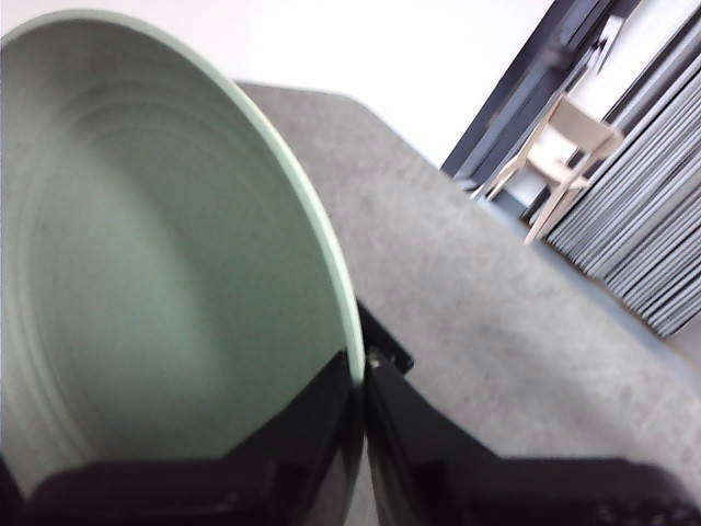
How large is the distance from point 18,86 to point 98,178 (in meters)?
0.034

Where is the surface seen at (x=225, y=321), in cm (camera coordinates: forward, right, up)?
(16.4, -4.4, -1.9)

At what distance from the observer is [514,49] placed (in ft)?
4.535

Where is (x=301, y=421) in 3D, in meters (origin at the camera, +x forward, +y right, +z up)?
(0.091, -0.010, -0.029)

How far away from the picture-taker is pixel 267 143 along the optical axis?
0.376ft

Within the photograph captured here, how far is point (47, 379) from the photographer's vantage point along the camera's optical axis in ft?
0.627

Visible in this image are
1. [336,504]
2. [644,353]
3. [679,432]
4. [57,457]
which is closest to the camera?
[336,504]

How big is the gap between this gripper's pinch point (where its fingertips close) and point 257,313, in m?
0.042

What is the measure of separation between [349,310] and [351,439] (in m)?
0.030

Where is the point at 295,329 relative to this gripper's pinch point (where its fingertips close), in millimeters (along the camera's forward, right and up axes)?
(18, -19, 7)

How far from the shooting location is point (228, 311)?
0.163 meters

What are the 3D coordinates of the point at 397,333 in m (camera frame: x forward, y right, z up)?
(0.476, 0.037, -0.067)

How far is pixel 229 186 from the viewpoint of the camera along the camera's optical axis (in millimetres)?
149

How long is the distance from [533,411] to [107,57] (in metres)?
0.476

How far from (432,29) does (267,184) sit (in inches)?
38.79

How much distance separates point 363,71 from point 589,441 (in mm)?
719

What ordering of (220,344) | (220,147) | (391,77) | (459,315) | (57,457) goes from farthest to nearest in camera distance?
(391,77) → (459,315) → (57,457) → (220,344) → (220,147)

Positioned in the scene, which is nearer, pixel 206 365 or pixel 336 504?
pixel 336 504

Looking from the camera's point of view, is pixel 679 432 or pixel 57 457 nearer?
pixel 57 457

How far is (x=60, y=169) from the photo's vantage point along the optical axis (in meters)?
0.170

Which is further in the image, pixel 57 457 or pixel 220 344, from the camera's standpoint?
pixel 57 457

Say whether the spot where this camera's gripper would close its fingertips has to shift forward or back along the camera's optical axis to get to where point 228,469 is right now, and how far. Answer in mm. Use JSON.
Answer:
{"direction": "back", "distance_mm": 76}

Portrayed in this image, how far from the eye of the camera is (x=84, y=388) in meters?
0.188

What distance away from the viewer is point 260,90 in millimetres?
745

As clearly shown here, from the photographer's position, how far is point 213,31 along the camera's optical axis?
2.105 ft

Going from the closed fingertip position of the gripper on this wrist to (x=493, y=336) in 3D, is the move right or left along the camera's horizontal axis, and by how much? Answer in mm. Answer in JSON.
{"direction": "right", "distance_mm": 152}

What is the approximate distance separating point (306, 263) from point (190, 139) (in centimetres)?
5.1
